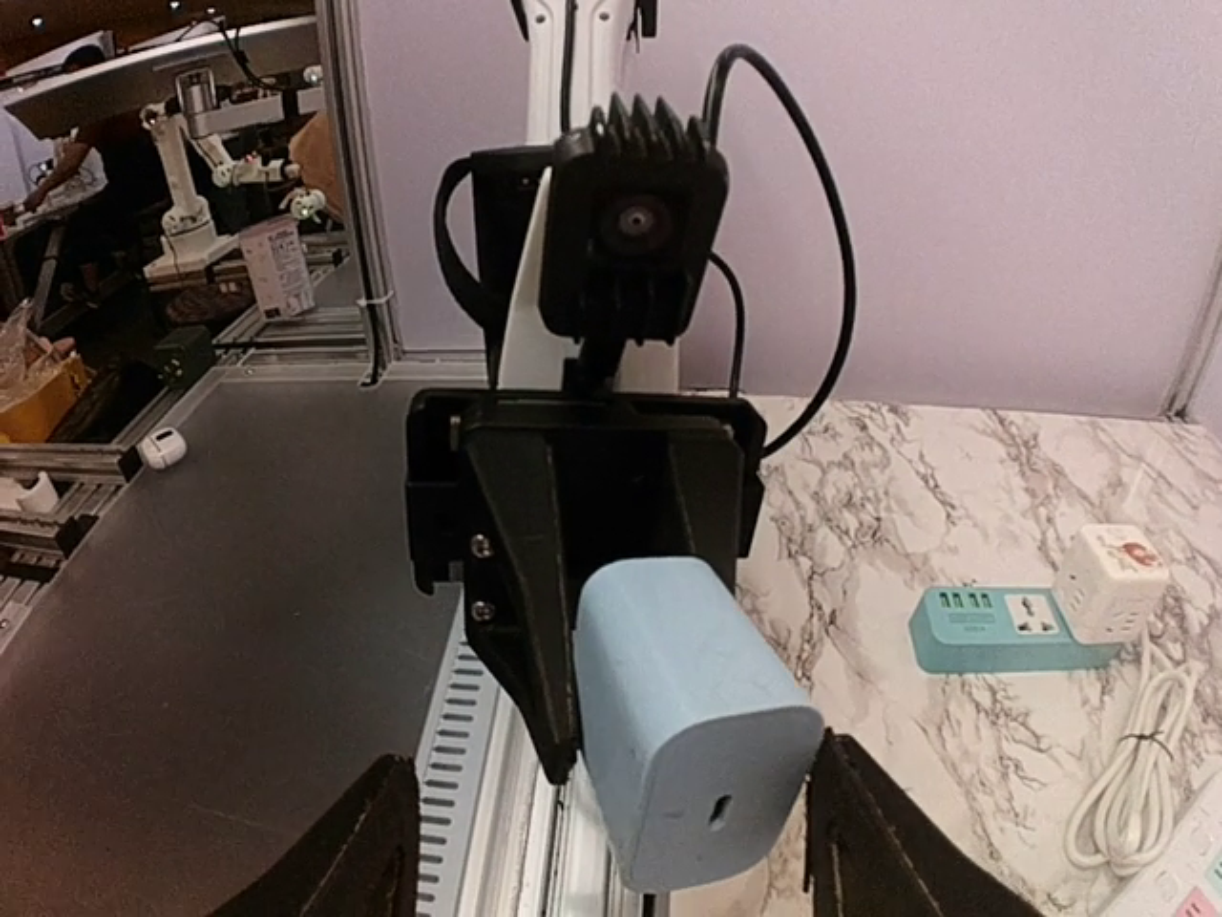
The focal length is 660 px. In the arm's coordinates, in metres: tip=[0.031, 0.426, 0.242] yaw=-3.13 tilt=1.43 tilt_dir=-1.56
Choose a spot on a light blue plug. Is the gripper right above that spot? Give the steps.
Light blue plug: at (701, 734)
Spot straight below the gripper: (602, 787)
Gap right in the image ≈ 0.013 m
Gap up in the image ≈ -0.003 m
Image right, in the arm's axes = (cos(yaw), sin(yaw)) = (cos(-3.13), sin(-3.13)) = (-1.000, -0.012)
Image up, in the arm's axes = (-sin(yaw), cos(yaw)) = (0.012, -1.000)
Move = gap right × image right + gap up × image up = 0.013 × (-1.000, -0.012) + (-0.003) × (0.012, -1.000) = (-0.013, 0.003) m
Target = tip + move = (0.031, 0.426) + (-0.013, 0.003) = (0.018, 0.429) m
Distance to move = √((-0.013)² + 0.003²) = 0.013 m
Lined up (within 0.02 m)? 0.013 < 0.02, so yes
